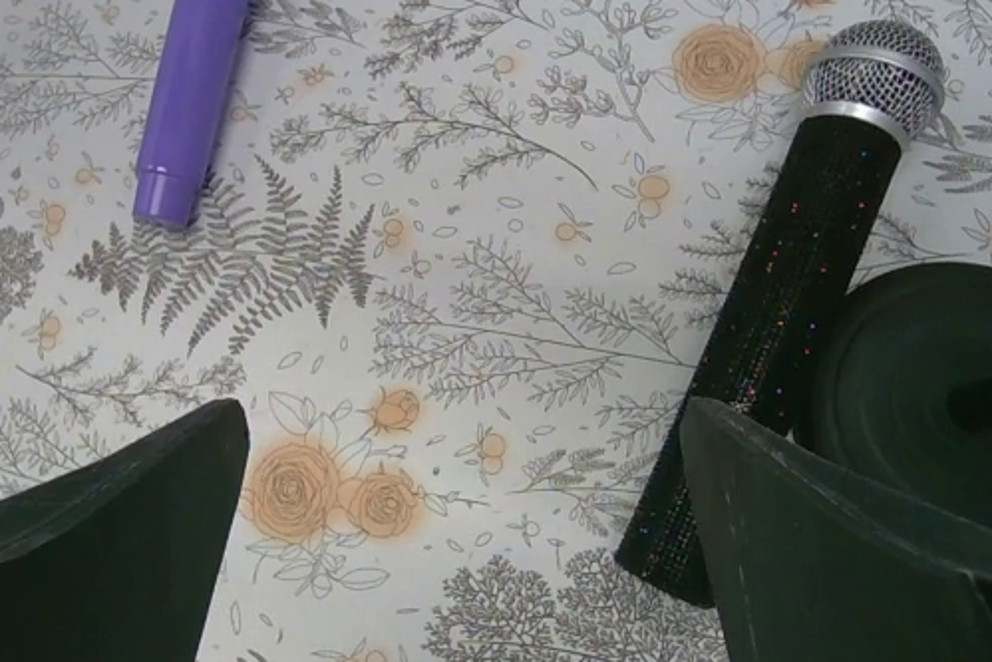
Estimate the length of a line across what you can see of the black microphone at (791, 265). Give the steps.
Real size: about 22.2 cm
Opposite edges: (646, 580), (903, 24)
Size in the image = sqrt((903 - 646)^2 + (580 - 24)^2) = 613 px
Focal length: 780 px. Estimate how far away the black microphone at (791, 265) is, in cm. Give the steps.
Distance = focal length * real size / size in the image = 780 * 22.2 / 613 = 28.2 cm
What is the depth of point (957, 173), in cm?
31.3
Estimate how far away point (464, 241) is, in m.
0.348
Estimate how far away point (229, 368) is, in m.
0.355
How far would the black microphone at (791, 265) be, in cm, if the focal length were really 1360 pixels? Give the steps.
Distance = focal length * real size / size in the image = 1360 * 22.2 / 613 = 49.3 cm
